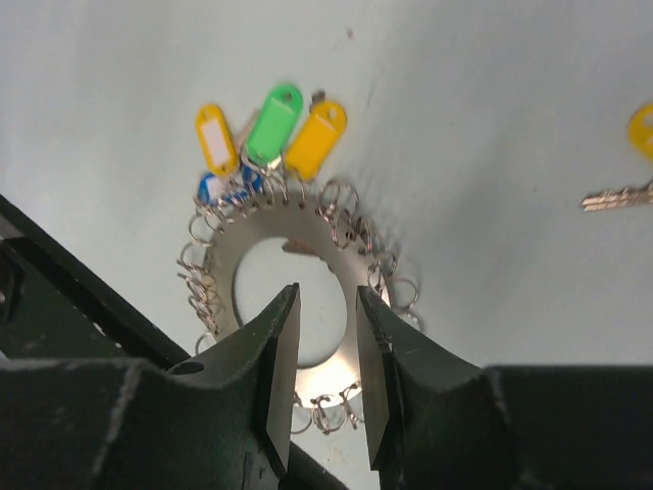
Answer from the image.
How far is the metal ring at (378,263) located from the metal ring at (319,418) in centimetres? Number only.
11.7

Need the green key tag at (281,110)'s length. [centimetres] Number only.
5.0

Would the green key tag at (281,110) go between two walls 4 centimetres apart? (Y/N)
Y

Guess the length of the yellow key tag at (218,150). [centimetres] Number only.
4.8

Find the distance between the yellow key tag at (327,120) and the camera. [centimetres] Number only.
22.3

